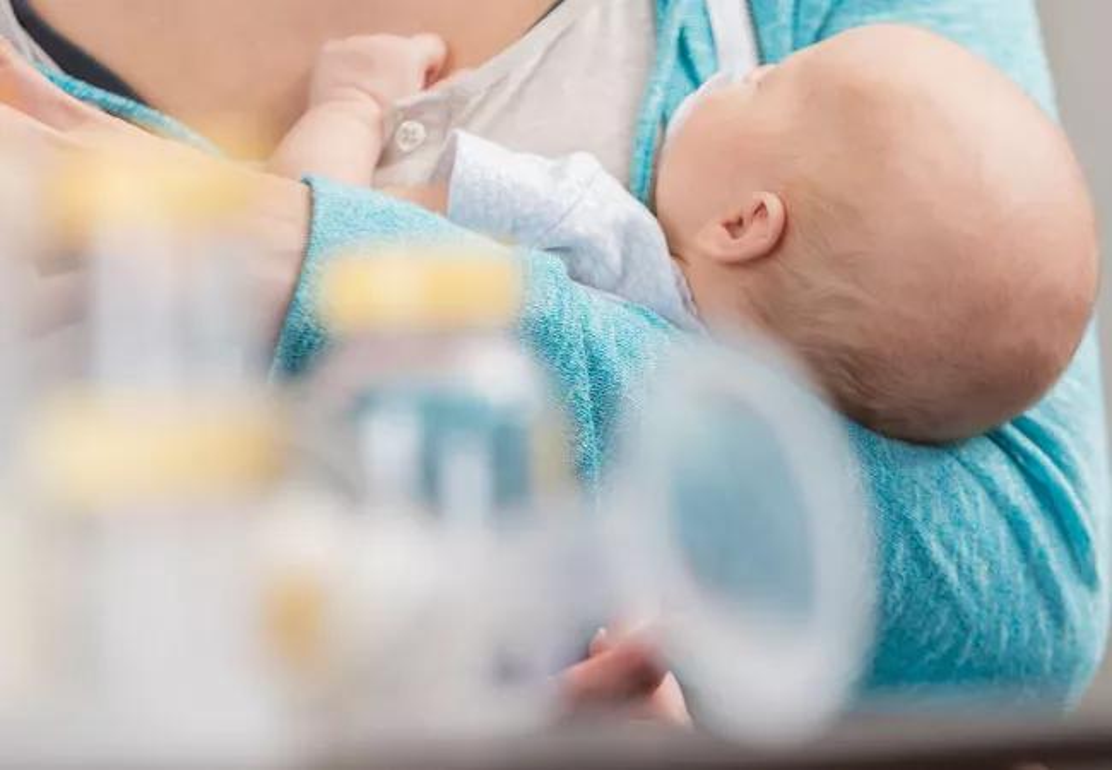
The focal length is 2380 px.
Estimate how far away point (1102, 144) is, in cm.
91.5
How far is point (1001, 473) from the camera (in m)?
0.664
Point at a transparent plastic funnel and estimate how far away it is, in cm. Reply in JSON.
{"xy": [743, 541], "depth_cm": 46.9}
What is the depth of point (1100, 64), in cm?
92.1
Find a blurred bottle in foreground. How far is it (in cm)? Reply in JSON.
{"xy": [449, 495], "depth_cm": 44.6}
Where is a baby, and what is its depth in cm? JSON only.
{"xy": [794, 218], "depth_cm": 62.1}
